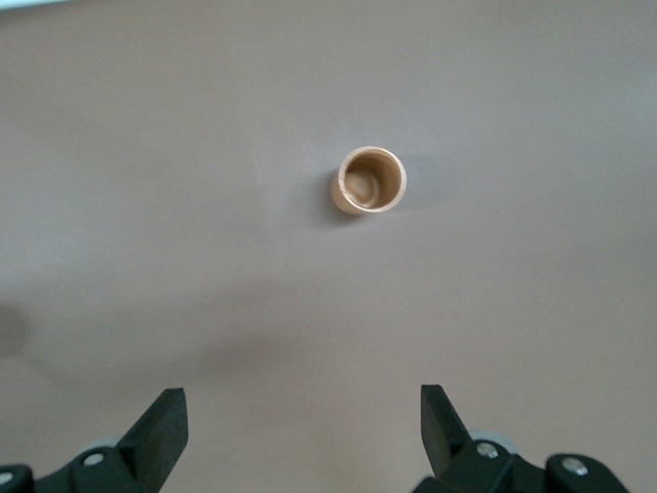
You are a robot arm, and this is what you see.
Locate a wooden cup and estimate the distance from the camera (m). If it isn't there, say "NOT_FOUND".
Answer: 370,182, 0.60 m
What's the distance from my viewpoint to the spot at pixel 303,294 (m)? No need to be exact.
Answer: 0.62 m, roughly.
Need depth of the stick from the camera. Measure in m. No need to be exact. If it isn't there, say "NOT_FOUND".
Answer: NOT_FOUND
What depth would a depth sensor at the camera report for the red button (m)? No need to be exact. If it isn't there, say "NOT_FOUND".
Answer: NOT_FOUND
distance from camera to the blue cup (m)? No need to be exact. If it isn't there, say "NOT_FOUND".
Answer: NOT_FOUND
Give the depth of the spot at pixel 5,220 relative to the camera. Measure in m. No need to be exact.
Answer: Close to 0.57 m.
